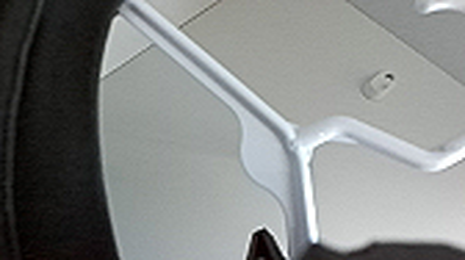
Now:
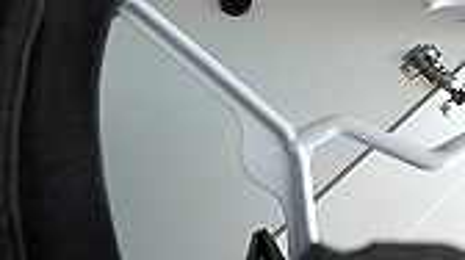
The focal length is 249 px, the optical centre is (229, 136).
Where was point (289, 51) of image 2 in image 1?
[358, 233]
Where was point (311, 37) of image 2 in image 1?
[384, 215]
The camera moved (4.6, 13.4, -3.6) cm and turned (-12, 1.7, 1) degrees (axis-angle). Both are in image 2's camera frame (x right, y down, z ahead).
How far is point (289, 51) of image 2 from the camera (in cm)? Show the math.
Match in image 1: (358, 233)
Lens distortion: small
Corrected for the turn = (358, 233) rotated by (12, -1.7, -1) degrees = (343, 174)
Disparity in y = 174 − 51 = 123 px
Pixels from centre = 174 − 136 = 38 px
Depth = (focal length × move down − pixels from centre × move ahead) ÷ disparity = (249 × 13.4 − 38 × (-3.6)) ÷ 123 = (3336.6 − (-136.8)) ÷ 123 = 3473.4 ÷ 123 = 28.2 cm
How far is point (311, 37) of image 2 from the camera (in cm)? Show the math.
Match in image 1: (384, 215)
Lens distortion: small
Corrected for the turn = (384, 215) rotated by (12, -1.7, -1) degrees = (369, 157)
Disparity in y = 157 − 37 = 120 px
Pixels from centre = 157 − 136 = 21 px
Depth = (focal length × move down − pixels from centre × move ahead) ÷ disparity = (249 × 13.4 − 21 × (-3.6)) ÷ 120 = (3336.6 − (-75.6)) ÷ 120 = 3412.2 ÷ 120 = 28.4 cm
